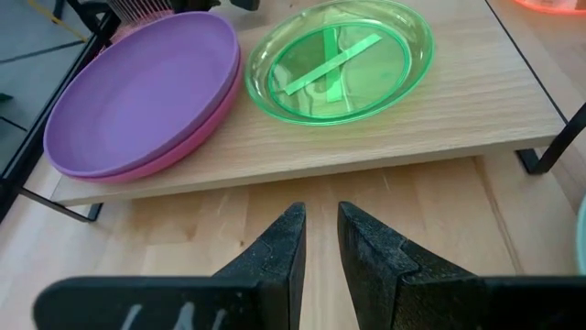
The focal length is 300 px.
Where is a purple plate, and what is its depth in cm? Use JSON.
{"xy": [145, 94], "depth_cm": 30.1}
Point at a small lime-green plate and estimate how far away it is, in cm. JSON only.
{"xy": [341, 60], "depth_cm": 26.4}
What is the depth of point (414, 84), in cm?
21.2
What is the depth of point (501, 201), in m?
0.21
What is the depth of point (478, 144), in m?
0.19
